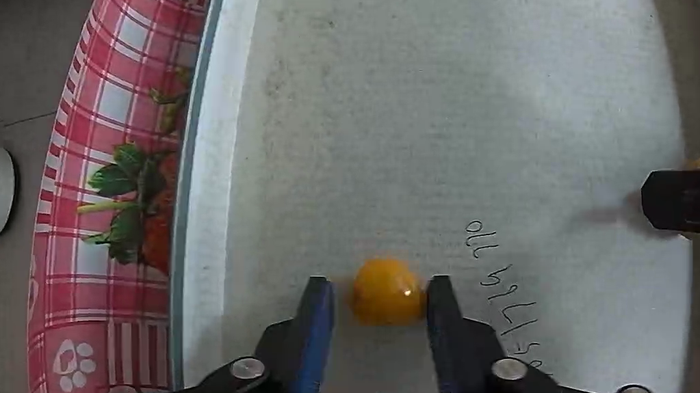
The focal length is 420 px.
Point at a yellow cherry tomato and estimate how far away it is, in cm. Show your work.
Pixel: (384, 286)
Endpoints: (387, 258), (387, 324)
Size in pixels = 324 - 258 = 66 px
Physical size ≈ 1.9 cm
Depth = focal length * physical size / size in pixels = 420 * 1.9 / 66 = 12.1 cm
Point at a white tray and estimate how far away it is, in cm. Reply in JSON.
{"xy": [480, 11], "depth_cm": 14.8}
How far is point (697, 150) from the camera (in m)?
0.134
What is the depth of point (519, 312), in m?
0.127
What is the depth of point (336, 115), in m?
0.143
